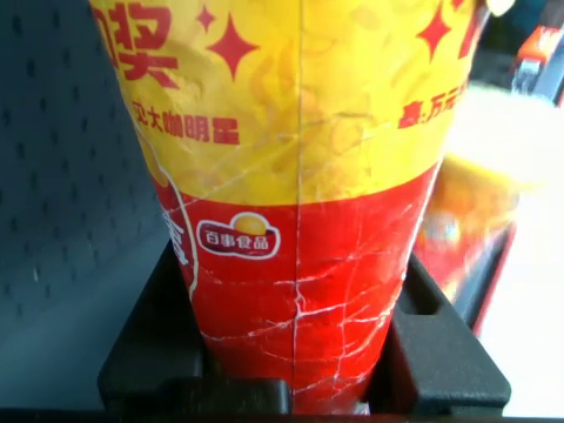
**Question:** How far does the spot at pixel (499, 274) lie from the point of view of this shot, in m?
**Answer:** I'd estimate 0.391 meters.

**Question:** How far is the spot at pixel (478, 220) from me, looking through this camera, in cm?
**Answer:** I'd say 15.9 centimeters.

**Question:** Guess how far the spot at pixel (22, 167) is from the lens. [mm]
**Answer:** It's 250 millimeters away.

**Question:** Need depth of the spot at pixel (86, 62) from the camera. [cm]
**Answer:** That's 26.1 centimeters.

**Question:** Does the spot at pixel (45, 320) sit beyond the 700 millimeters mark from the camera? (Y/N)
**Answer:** N

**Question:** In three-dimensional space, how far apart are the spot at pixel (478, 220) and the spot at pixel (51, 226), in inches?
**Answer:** About 11.4 inches, straight-line.

